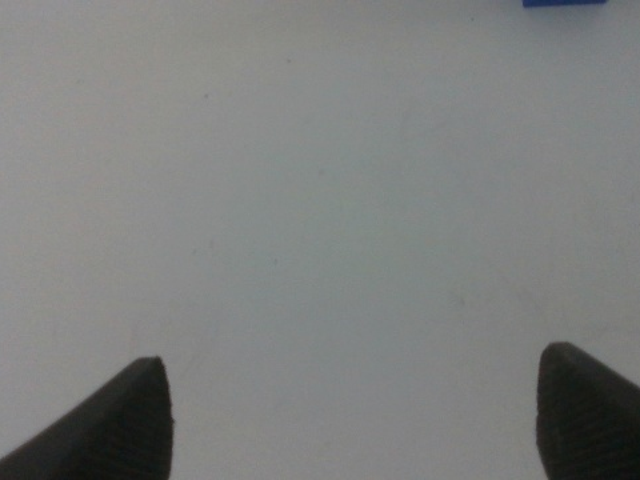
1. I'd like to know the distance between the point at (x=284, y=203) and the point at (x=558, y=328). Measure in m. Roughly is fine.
0.17 meters
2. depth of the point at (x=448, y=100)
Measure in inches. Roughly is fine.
14 inches
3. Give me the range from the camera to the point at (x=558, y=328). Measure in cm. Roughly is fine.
33 centimeters
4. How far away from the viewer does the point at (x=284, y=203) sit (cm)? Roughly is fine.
35 centimeters
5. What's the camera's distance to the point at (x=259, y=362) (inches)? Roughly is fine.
13 inches
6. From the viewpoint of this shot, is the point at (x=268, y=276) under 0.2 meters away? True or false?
false
